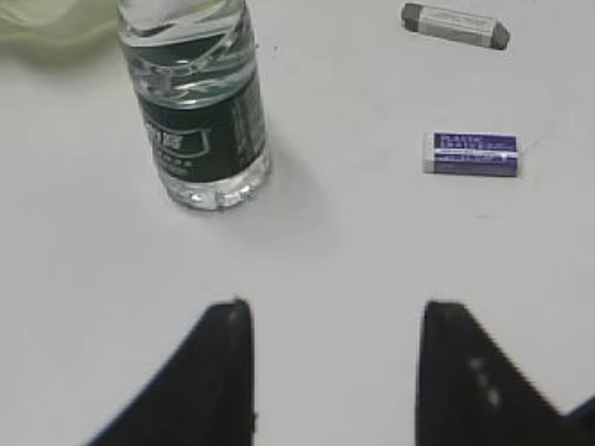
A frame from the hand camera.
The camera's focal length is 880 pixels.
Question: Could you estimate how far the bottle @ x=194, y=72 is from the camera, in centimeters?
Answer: 36 cm or so.

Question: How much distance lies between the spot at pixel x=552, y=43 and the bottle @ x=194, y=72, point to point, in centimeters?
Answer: Best guess: 24 cm.

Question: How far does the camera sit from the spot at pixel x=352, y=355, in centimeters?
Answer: 39 cm from the camera.

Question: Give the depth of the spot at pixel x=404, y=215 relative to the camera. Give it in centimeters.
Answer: 43 cm.

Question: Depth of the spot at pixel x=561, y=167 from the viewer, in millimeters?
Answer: 444 mm.

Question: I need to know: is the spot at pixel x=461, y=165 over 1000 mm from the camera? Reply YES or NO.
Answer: NO

